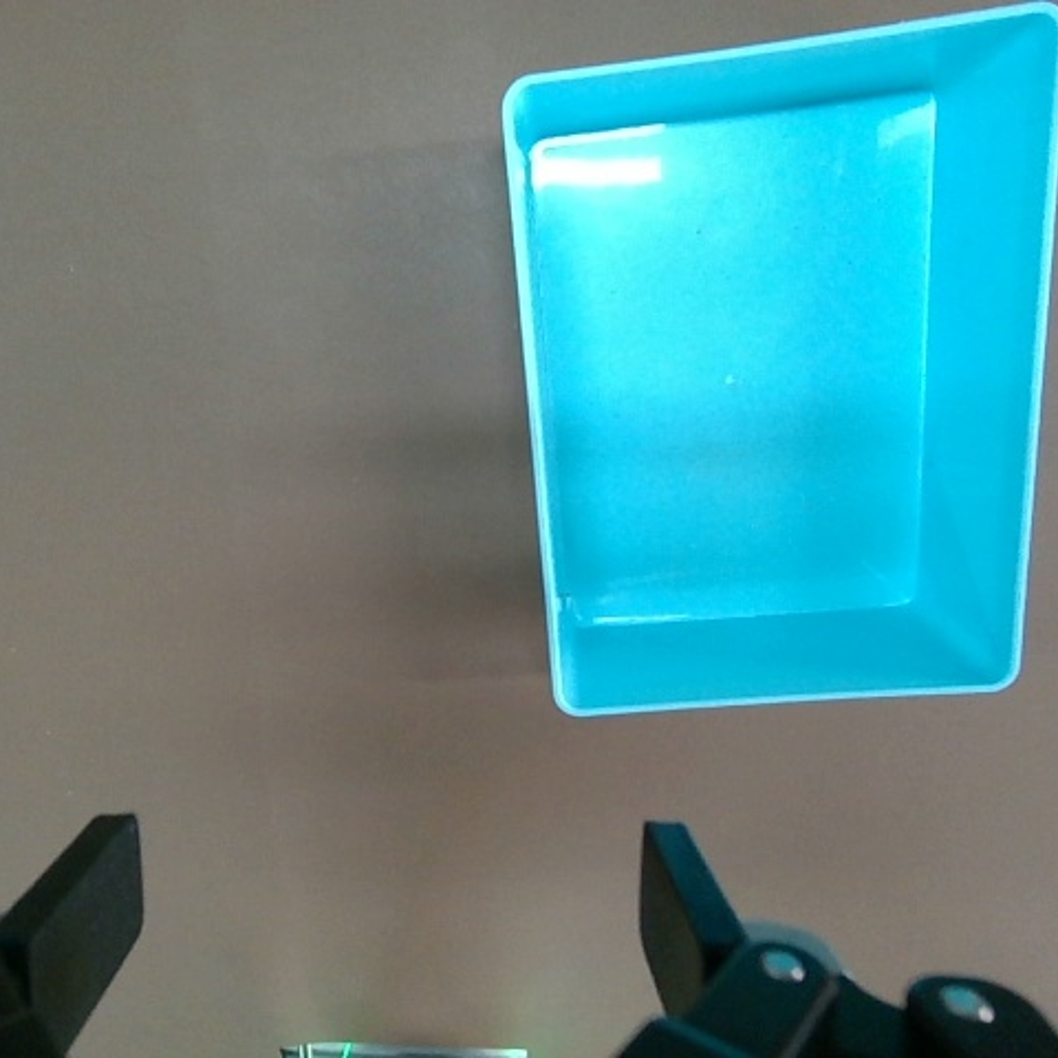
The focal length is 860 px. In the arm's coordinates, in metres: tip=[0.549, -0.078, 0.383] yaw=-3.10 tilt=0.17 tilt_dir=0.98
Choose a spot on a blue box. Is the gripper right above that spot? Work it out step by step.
Blue box: at (785, 243)
Going straight down, the gripper lands at: (491, 474)
Error right in the picture ≈ 0.168 m
Error up in the picture ≈ 0.134 m
Picture right, in the arm's axes = (cos(yaw), sin(yaw)) = (cos(-3.10), sin(-3.10)) = (-0.999, -0.042)
Picture up, in the arm's axes = (-sin(yaw), cos(yaw)) = (0.042, -0.999)
Move = error right × picture right + error up × picture up = 0.168 × (-0.999, -0.042) + 0.134 × (0.042, -0.999) = (-0.162, -0.141) m
New position = tip + move = (0.549, -0.078) + (-0.162, -0.141) = (0.387, -0.219) m
Length of the move = √((-0.162)² + (-0.141)²) = 0.215 m
Lined up (within 0.02 m)? 0.215 ≥ 0.02, so no
